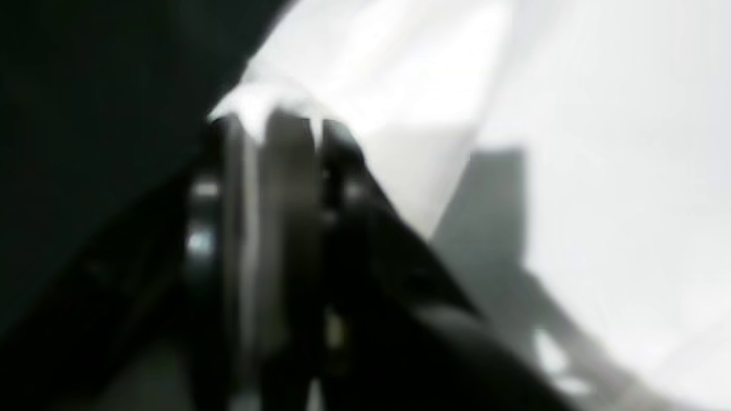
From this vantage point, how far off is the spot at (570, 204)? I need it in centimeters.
21

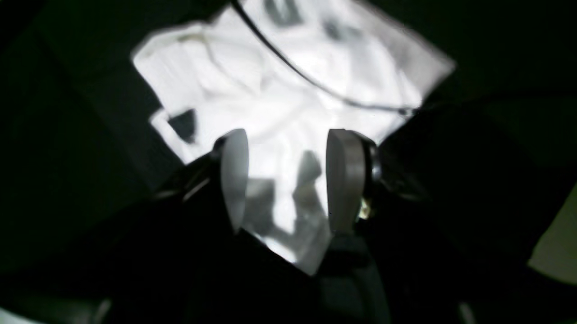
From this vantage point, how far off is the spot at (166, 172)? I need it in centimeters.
23

